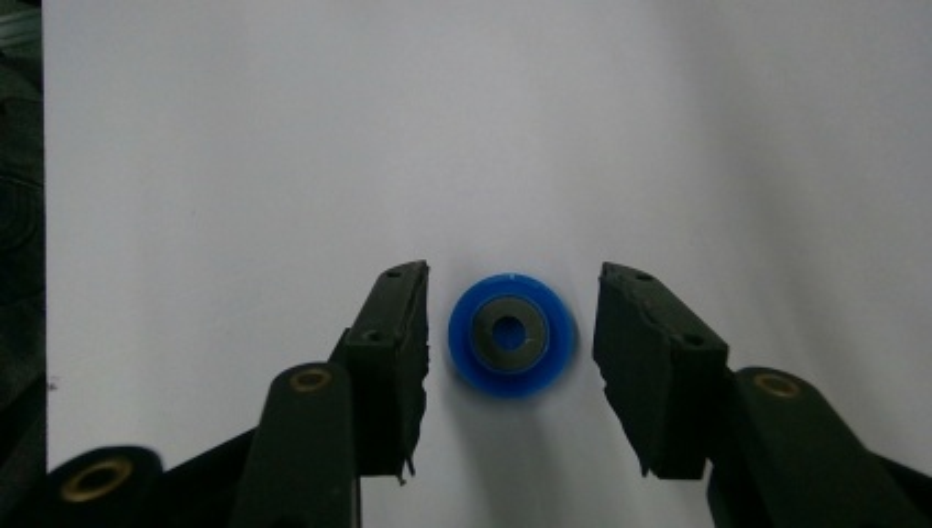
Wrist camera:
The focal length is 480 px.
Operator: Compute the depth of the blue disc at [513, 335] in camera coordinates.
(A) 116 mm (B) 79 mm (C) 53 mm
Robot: (A)
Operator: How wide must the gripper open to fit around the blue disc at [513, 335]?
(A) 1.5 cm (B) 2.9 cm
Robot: (B)
